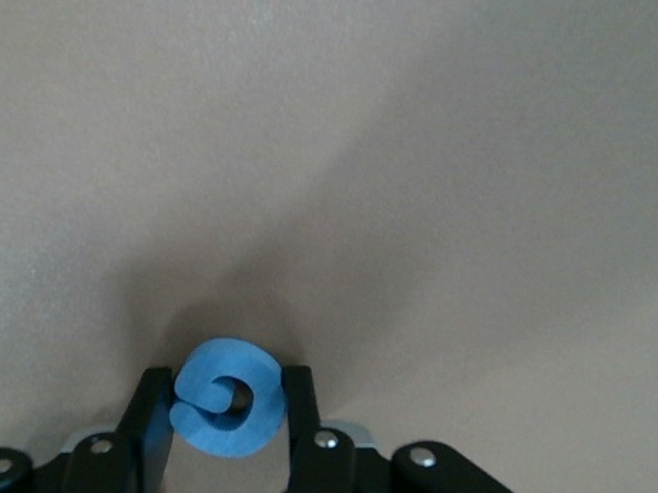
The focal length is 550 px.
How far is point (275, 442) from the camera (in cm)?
15.9
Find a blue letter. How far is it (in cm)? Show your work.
Position in the image: (225, 395)
Opposite edges: (211, 453), (248, 342)
Size in pixels = √((248 - 211)² + (453 - 342)²) = 117 px
Physical size ≈ 3.0 cm
Depth = focal length · physical size / size in pixels = 550 · 3.0 / 117 = 14.1 cm
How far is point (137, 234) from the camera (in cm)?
15.0
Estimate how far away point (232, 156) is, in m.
0.15
